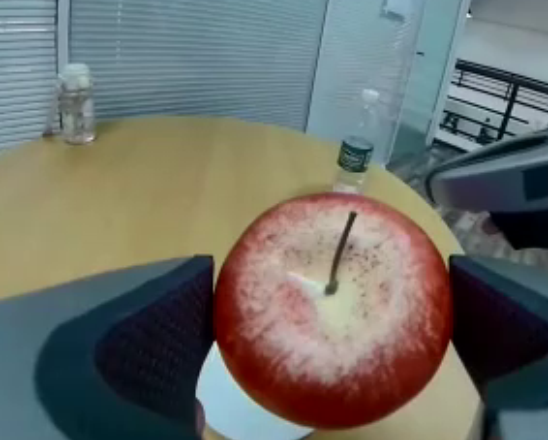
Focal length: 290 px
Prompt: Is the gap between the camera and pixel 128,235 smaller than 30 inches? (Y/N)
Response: Y.

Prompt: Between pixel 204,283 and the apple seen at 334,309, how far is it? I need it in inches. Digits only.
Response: 1.4

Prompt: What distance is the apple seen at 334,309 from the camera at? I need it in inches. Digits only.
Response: 2.8

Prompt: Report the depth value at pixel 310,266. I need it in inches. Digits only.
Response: 3.0

